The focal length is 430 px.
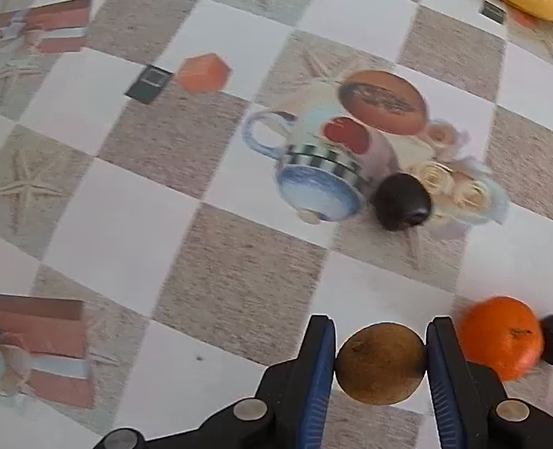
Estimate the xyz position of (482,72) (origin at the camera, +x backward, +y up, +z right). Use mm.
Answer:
(-238, 97, 126)

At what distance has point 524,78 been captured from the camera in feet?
0.78

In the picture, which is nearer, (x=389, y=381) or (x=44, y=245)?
(x=389, y=381)

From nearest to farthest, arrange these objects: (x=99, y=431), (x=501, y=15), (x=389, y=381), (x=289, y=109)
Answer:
(x=389, y=381) < (x=99, y=431) < (x=289, y=109) < (x=501, y=15)

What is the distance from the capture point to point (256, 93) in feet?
0.75

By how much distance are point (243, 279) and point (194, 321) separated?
3.0 centimetres

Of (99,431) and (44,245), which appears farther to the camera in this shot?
(44,245)

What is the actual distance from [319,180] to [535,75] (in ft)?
0.56

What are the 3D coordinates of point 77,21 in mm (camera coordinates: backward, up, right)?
(-244, 129, -139)

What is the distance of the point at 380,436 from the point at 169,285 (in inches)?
4.58

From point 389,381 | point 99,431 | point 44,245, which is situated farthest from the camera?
point 44,245

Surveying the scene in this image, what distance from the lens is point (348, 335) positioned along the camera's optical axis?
18.9 centimetres

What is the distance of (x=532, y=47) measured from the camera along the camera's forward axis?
0.25 m

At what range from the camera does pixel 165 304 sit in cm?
19.1

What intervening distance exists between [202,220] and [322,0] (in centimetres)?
16.2

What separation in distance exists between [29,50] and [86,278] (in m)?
0.16

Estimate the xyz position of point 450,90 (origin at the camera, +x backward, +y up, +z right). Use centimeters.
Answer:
(-23.3, 8.0, 10.1)

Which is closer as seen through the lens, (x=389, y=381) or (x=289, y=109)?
(x=389, y=381)

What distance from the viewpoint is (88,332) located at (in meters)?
0.19

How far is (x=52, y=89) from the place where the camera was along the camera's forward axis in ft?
0.75

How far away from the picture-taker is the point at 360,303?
194 millimetres

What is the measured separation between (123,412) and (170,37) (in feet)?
0.67

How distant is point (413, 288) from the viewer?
7.74 inches
